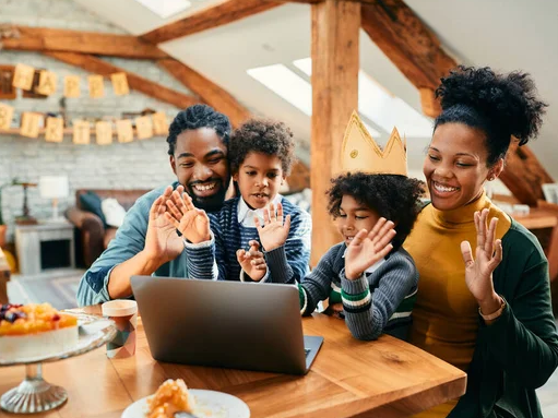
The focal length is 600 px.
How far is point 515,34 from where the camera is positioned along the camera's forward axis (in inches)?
130

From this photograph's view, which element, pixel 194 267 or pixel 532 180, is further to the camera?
pixel 532 180

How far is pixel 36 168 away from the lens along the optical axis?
20.7 feet

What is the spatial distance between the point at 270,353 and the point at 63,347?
0.38 meters

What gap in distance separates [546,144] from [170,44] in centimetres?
388

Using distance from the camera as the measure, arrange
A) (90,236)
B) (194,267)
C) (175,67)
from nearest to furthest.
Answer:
(194,267), (90,236), (175,67)

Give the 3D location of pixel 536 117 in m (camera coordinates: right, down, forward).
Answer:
(0.66, -0.24, 1.54)

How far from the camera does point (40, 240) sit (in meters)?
5.77

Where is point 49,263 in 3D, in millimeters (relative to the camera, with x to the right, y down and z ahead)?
(-2318, 552, 6034)

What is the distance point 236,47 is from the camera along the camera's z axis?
5.37 meters

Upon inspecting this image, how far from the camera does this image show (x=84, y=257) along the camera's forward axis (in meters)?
5.69

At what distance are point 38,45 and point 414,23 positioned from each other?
158 inches

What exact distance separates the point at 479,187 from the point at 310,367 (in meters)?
0.69

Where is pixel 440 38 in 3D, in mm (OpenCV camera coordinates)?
(1023, -1078, 3791)

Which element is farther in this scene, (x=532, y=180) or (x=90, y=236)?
(x=90, y=236)

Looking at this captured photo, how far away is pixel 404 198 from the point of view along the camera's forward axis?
1.59 metres

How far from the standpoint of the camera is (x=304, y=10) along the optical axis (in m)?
4.17

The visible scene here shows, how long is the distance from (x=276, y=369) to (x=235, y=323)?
13 centimetres

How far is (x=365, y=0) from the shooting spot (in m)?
3.62

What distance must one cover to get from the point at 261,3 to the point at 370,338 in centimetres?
339

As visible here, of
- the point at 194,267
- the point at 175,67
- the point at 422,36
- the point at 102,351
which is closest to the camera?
the point at 102,351

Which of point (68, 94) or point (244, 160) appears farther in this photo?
point (68, 94)

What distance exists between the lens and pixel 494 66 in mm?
3685
